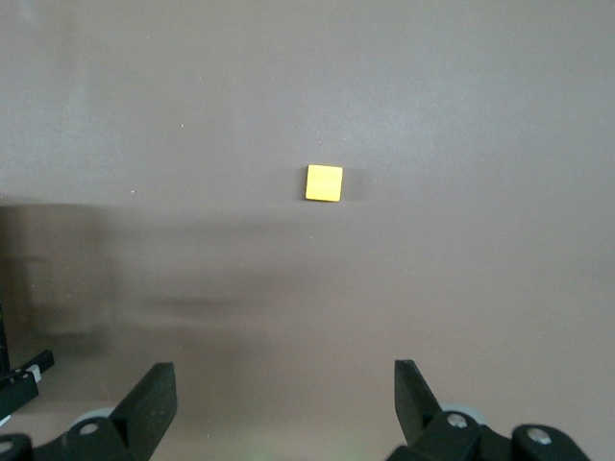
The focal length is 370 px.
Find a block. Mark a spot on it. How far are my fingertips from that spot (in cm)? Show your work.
Where the fingertips would meet: pixel (285, 367), depth ≈ 16.4 cm
Block: pixel (323, 187), depth ≈ 54.6 cm
Forward = object depth - fingertip depth = 54.6 - 16.4 = 38.2 cm
Right of the fingertips ≈ 3.0 cm
Down from the fingertips ≈ -12.5 cm
Distance = √(forward² + right² + down²) = √(38.2² + 3.0² + (-12.5)²) = 40.3 cm
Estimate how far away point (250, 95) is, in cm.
56.9
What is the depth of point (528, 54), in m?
0.55
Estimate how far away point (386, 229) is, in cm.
59.8
